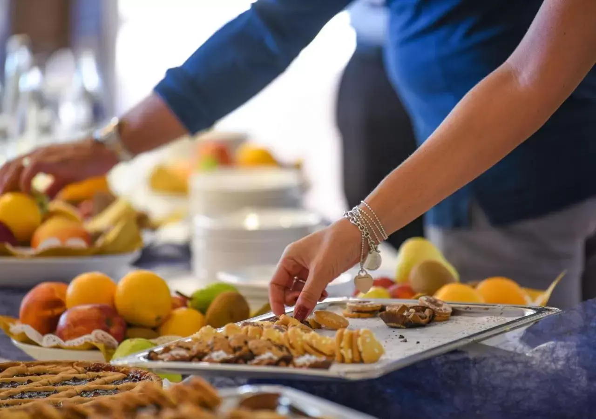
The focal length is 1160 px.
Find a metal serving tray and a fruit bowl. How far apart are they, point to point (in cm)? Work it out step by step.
Metal serving tray: pixel (391, 341), depth ≈ 113.6 cm
Fruit bowl: pixel (59, 353), depth ≈ 137.3 cm
Difference in the image plane ≈ 37.7 cm
Depth difference = 137.3 - 113.6 = 23.7 cm
Total distance = √(difference in the image plane² + depth difference²) = √(37.7² + 23.7²) = 44.5 cm
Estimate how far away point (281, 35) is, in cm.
180.4
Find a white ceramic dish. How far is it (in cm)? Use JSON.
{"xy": [244, 190], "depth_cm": 216.5}
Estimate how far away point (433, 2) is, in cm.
173.4
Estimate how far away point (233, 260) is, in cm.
181.0
